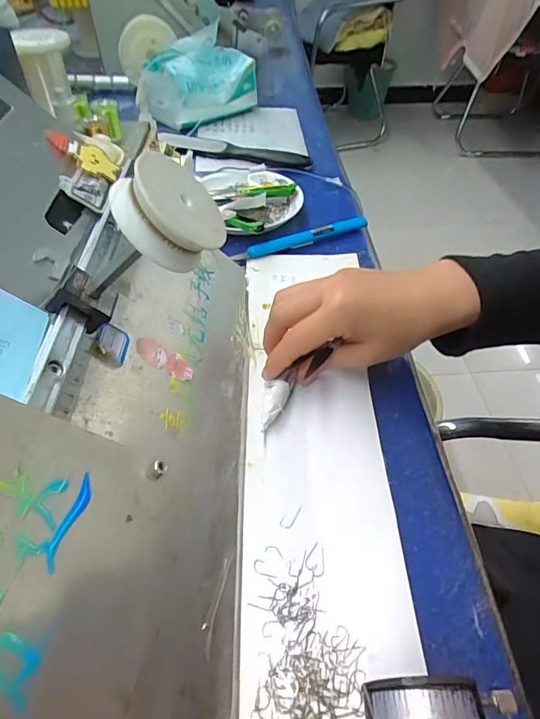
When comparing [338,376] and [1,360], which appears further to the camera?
[338,376]

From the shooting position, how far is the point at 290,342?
0.308m

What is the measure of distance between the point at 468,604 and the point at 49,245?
31.1 centimetres

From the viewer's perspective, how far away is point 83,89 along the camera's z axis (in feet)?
2.488

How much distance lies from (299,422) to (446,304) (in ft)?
0.427

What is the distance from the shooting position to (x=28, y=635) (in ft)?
0.421

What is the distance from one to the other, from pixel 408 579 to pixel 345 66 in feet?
9.027

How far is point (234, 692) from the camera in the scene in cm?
21.8

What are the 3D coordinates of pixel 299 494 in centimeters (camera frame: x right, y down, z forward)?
(1.9, 8.7, 28.8)

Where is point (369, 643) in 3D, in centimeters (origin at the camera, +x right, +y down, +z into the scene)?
(5.2, 14.9, 23.3)

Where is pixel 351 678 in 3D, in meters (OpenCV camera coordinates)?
(0.041, 0.160, 0.224)

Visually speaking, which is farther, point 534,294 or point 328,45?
point 328,45

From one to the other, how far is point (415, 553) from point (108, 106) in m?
0.458

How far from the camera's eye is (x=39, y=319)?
227 millimetres

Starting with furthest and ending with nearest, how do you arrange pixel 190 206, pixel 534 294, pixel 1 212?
pixel 534 294 > pixel 1 212 > pixel 190 206

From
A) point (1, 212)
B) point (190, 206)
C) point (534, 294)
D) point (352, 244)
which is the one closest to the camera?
point (190, 206)

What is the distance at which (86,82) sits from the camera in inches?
29.47

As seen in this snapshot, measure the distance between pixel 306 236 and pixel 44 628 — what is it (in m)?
0.410

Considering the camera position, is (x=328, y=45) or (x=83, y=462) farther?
(x=328, y=45)

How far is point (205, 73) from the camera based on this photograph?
633mm

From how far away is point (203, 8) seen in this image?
0.764 meters

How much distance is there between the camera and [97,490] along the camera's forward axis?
0.543 ft

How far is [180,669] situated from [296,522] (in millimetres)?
103
